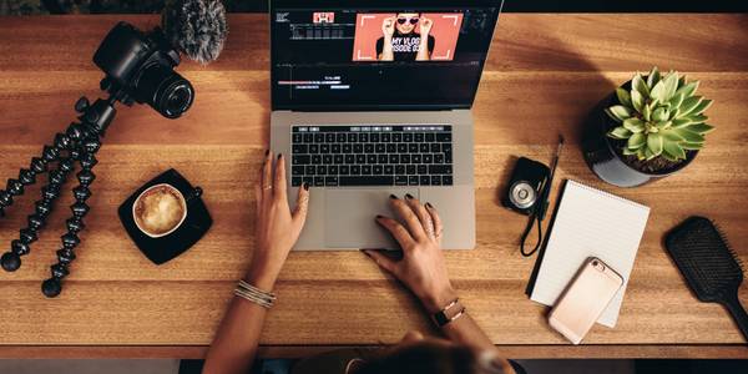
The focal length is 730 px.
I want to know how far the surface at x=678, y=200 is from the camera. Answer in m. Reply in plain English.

Depth: 1.23 metres.

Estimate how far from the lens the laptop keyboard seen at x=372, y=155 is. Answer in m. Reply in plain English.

1.22 metres, roughly.

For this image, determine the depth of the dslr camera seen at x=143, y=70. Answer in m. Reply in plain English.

It's 1.13 metres away.

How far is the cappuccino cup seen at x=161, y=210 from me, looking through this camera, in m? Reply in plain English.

About 1.17 metres from the camera.

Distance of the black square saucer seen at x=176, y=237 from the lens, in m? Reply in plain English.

The camera is 1.18 metres from the black square saucer seen at x=176, y=237.

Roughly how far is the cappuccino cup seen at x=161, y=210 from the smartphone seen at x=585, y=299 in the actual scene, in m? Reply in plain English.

That's roughly 0.69 metres.

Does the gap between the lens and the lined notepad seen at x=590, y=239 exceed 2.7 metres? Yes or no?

no

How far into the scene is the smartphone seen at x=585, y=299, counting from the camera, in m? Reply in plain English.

1.17 metres or so.

